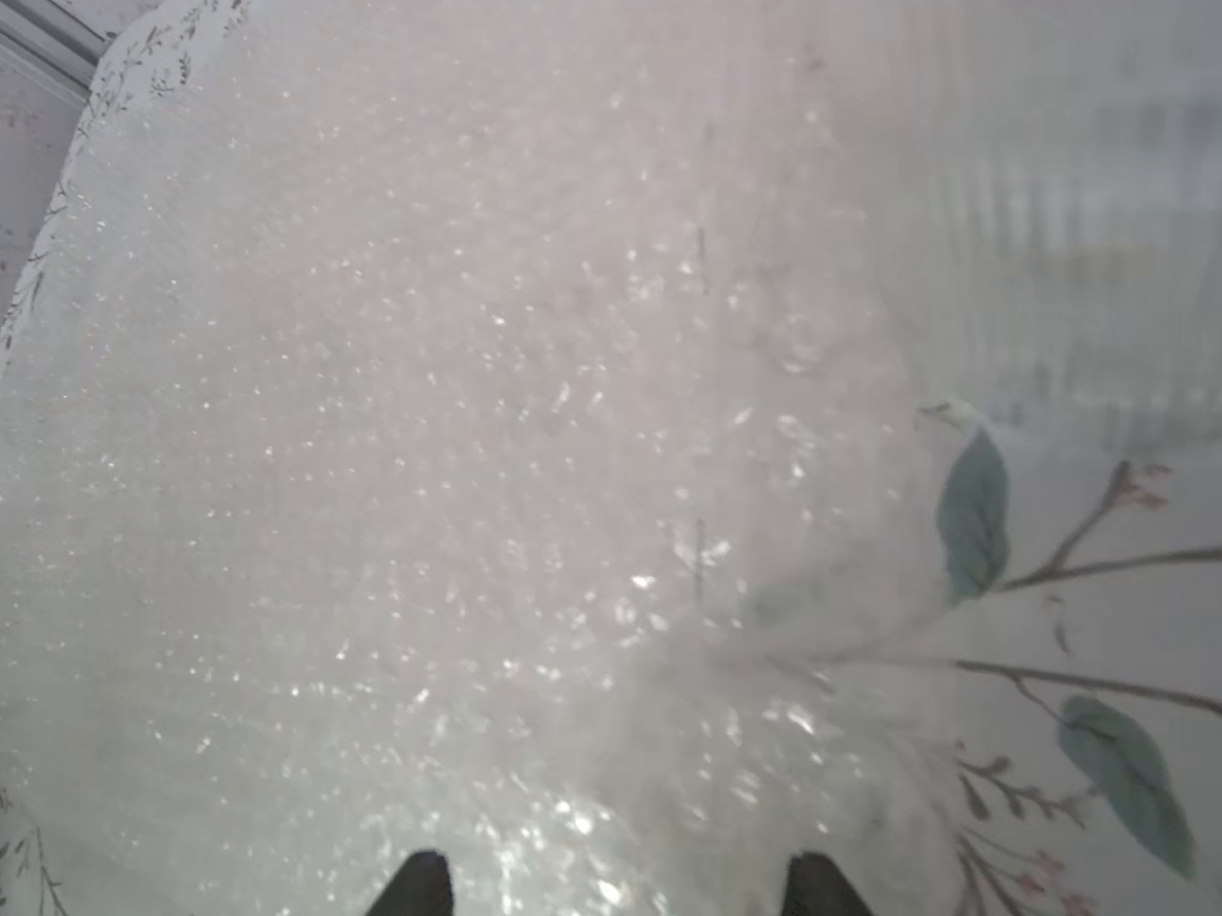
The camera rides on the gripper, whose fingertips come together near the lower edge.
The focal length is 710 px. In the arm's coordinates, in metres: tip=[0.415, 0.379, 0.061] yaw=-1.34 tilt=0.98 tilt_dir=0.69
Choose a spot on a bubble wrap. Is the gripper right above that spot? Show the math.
Bubble wrap: at (446, 455)
Spot straight below the gripper: (743, 874)
Offset right in the picture: about -0.077 m
Offset up in the picture: about 0.092 m
Picture right, in the arm's axes = (cos(yaw), sin(yaw)) = (cos(-1.34), sin(-1.34)) = (0.229, -0.973)
Picture up, in the arm's axes = (-sin(yaw), cos(yaw)) = (0.973, 0.229)
Move = offset right * picture right + offset up * picture up = -0.077 * (0.229, -0.973) + 0.092 * (0.973, 0.229) = (0.072, 0.096) m
New position = tip + move = (0.415, 0.379) + (0.072, 0.096) = (0.487, 0.475) m
Distance to move = sqrt(0.072^2 + 0.096^2) = 0.120 m
Lined up (within 0.02 m)? 0.120 >= 0.02, so no
